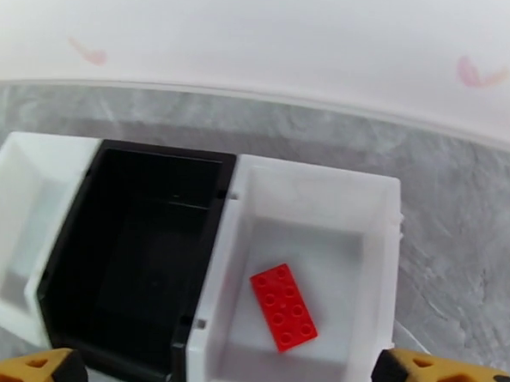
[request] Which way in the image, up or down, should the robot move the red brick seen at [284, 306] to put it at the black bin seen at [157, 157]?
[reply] Up
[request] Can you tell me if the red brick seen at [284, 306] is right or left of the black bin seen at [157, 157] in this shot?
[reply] Right
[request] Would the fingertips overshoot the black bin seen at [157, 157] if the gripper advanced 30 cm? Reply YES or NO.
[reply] YES
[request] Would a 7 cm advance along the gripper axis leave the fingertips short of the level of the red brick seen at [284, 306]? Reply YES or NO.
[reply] YES
